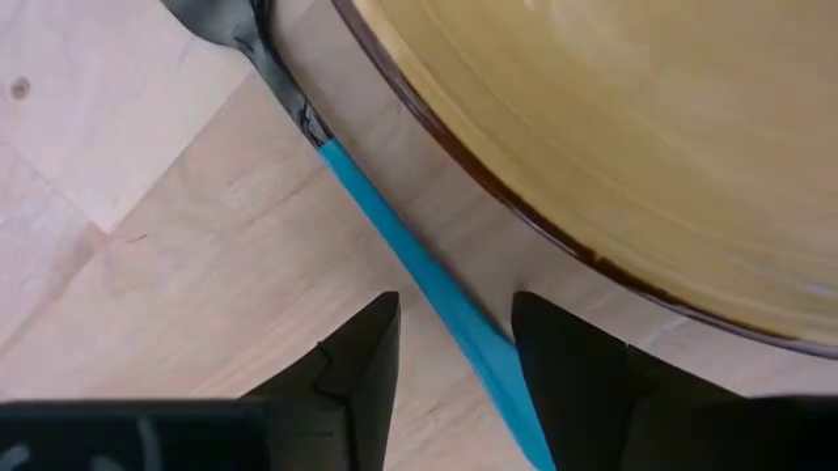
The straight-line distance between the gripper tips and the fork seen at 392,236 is 29 mm.
